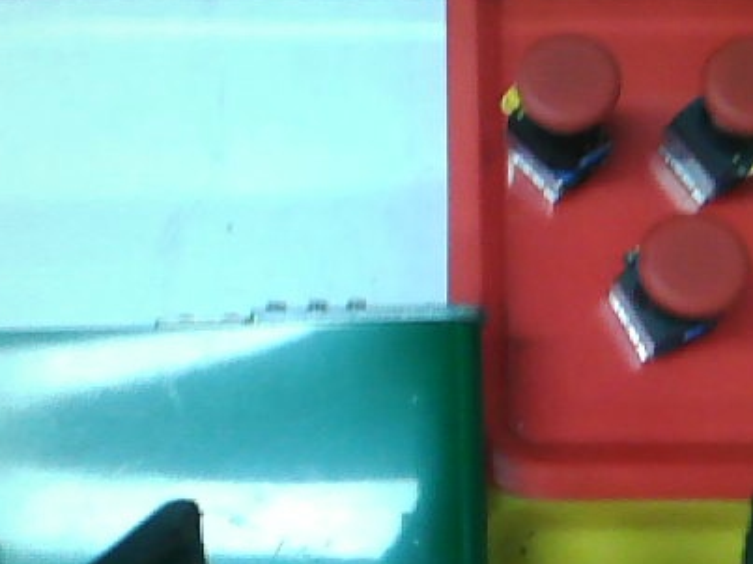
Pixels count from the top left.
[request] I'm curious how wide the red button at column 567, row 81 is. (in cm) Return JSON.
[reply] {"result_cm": 3.5}
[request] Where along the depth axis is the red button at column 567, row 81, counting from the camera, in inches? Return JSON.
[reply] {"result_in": 12.9}
